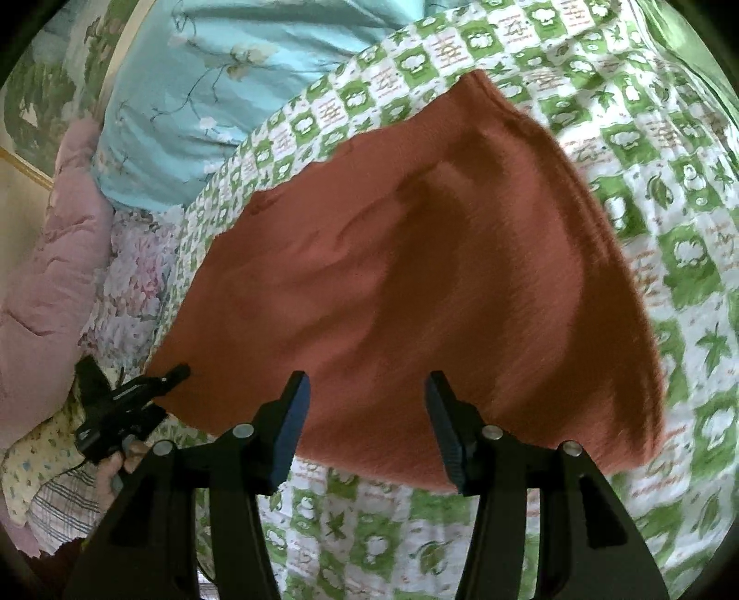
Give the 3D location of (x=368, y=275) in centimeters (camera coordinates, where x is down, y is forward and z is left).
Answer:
(-2.2, 20.9, -0.2)

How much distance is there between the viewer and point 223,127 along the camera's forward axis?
0.355m

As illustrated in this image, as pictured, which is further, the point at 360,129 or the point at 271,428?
the point at 360,129

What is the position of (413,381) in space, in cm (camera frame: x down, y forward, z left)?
(4.2, 15.3, -2.6)

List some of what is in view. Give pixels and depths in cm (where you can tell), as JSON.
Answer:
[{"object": "green-checked sheet", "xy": [683, 258]}, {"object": "blue pillow", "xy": [221, 93], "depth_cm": 29.0}]

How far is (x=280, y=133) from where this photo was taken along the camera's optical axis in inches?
12.78

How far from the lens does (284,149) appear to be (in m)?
0.332

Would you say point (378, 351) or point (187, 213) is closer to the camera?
point (378, 351)

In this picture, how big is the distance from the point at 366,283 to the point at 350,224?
0.208ft

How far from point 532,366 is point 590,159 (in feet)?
0.469

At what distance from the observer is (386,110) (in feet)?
0.847

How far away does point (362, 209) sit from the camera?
24.3cm

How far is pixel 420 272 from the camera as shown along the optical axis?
17.6cm

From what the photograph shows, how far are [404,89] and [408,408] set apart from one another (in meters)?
0.308

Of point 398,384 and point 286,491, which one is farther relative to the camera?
point 286,491

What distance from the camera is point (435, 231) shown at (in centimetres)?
17.6

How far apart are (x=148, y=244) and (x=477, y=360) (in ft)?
2.391

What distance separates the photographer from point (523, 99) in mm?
159
